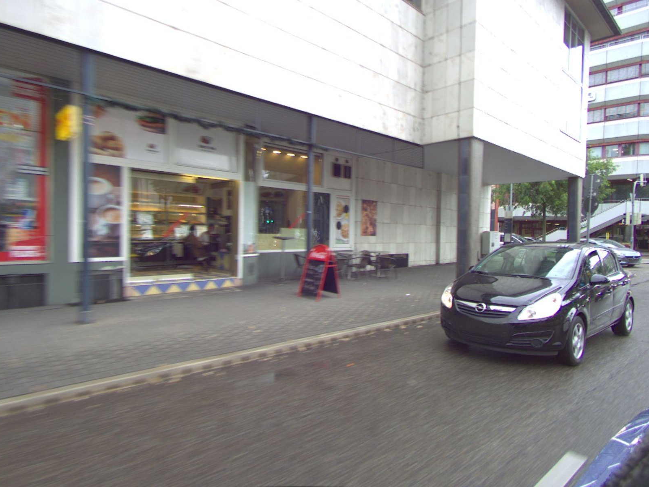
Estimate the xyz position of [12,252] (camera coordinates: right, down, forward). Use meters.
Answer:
(-5.04, 0.14, 6.24)

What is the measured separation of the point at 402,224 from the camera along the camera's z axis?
603 inches

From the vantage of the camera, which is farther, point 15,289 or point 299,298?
point 299,298

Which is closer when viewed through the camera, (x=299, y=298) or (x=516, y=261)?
(x=516, y=261)

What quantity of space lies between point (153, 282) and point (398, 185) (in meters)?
9.91

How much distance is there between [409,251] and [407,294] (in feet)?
21.1

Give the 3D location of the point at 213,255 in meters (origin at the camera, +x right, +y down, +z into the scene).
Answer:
(-2.92, 0.32, 10.49)

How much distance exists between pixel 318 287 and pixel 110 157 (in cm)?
512

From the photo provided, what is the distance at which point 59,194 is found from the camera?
21.8ft

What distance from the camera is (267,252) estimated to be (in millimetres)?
10857

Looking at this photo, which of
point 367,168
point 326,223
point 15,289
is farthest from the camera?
point 367,168

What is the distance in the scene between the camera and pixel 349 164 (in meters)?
13.1

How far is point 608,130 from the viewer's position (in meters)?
39.8

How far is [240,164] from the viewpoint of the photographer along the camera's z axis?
9.21m

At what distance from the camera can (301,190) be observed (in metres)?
13.2

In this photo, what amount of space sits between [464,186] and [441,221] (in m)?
6.45

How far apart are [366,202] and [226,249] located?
18.6 ft

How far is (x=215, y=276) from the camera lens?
29.5 feet

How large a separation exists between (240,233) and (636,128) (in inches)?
1687

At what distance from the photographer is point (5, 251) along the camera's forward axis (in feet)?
20.2

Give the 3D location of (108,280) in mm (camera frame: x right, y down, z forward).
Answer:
(-4105, 671, 7425)

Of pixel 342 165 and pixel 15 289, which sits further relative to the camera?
pixel 342 165

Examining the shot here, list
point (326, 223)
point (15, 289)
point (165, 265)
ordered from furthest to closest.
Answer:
1. point (326, 223)
2. point (165, 265)
3. point (15, 289)
